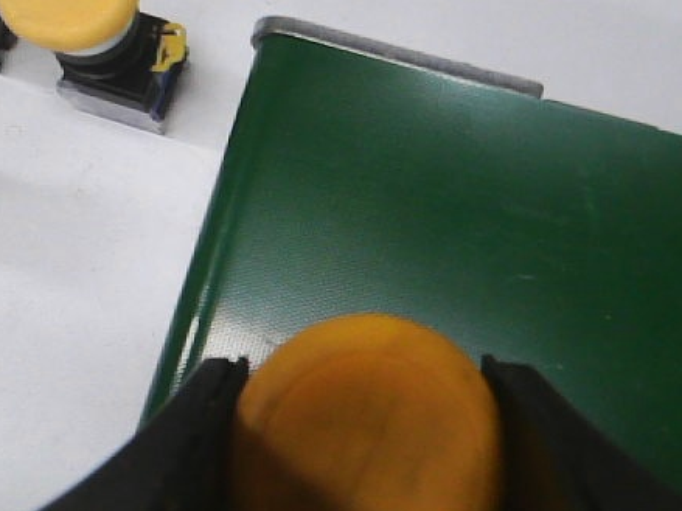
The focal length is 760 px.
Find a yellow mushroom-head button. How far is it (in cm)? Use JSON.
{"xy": [365, 466], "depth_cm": 10.3}
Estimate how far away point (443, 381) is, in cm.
10.7
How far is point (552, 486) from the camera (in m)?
0.091
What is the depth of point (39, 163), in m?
0.270
